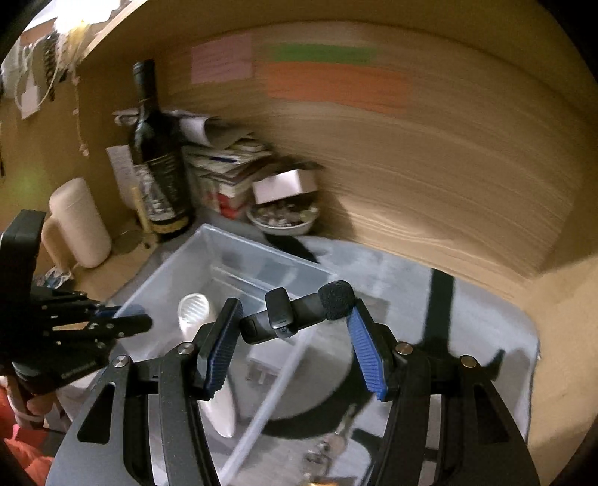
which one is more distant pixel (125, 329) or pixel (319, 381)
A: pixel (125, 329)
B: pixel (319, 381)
B
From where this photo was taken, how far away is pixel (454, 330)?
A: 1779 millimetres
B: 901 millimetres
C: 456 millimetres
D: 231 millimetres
D
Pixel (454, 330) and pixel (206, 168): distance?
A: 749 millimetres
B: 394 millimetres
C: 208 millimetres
B
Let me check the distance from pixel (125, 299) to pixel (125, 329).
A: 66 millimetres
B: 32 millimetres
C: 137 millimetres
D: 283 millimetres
C
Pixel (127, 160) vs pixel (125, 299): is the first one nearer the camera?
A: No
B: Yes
A
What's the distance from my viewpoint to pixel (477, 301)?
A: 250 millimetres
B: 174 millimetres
A
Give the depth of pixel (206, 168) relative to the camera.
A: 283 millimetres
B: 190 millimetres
A
